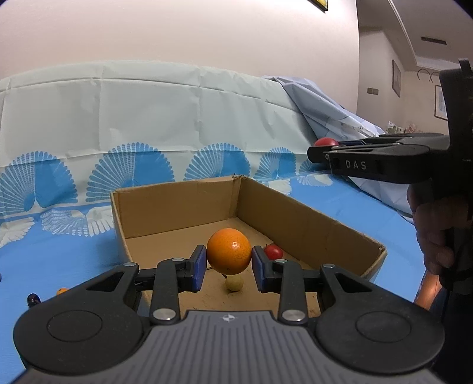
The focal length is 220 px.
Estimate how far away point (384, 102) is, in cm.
228.2
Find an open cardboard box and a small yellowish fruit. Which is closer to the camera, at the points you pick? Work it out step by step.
Open cardboard box: pixel (304, 219), depth ≈ 36.3 cm
Small yellowish fruit: pixel (234, 284), depth ≈ 30.4 cm
Comparison: 30.4 < 36.3
Closer to the camera: small yellowish fruit
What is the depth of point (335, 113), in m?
0.896
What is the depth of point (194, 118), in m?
0.682
